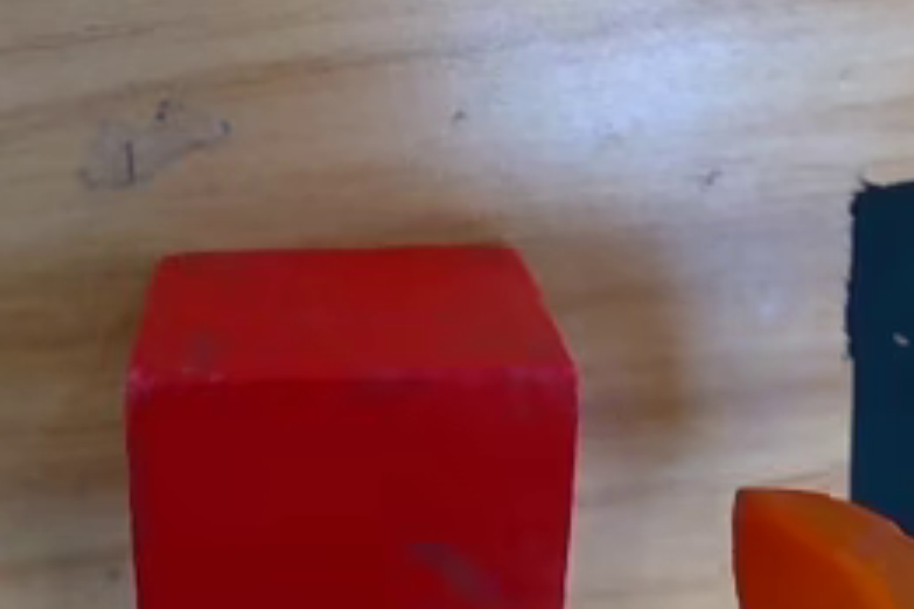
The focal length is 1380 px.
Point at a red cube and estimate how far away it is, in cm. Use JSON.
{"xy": [348, 505], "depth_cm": 12.3}
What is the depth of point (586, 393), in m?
0.163
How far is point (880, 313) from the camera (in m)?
0.158
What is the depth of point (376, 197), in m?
0.153
